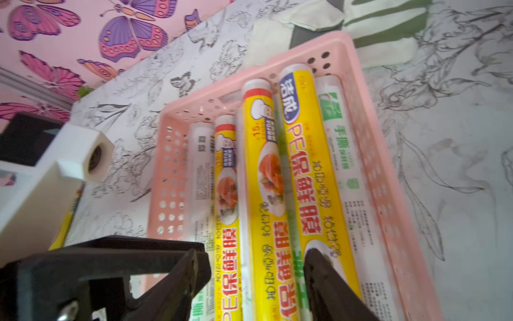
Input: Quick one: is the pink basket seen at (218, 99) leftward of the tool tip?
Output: yes
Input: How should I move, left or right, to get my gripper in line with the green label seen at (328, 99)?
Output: right
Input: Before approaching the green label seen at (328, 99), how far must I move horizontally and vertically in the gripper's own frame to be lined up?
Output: 8.3 centimetres to the right and 5.2 centimetres up
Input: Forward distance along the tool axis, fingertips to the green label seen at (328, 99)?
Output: 14.2 centimetres
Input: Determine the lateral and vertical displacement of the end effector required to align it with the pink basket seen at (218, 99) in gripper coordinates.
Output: 4.8 centimetres to the left and 4.3 centimetres up
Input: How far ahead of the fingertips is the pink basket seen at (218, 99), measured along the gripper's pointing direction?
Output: 19.1 centimetres
